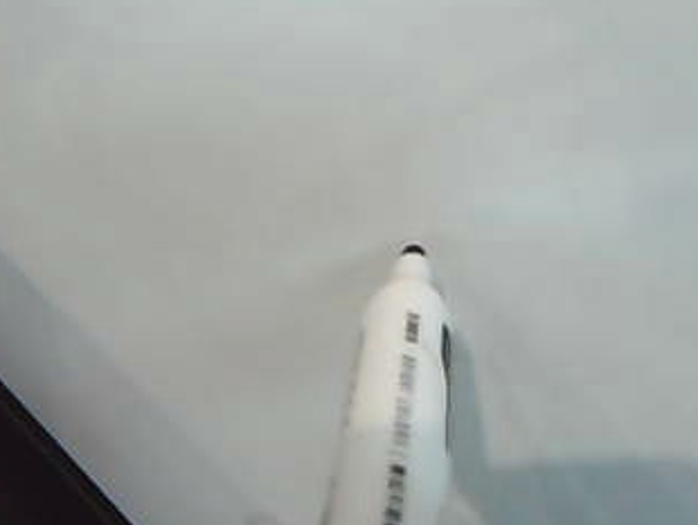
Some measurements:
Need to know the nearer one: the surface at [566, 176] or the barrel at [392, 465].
barrel at [392, 465]

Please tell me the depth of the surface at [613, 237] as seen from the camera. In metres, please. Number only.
0.162

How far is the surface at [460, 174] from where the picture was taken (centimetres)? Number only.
18.2

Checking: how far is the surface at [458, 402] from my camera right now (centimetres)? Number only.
20.9

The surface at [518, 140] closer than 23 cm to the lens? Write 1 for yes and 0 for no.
1

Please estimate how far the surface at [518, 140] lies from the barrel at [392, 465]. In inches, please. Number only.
2.7

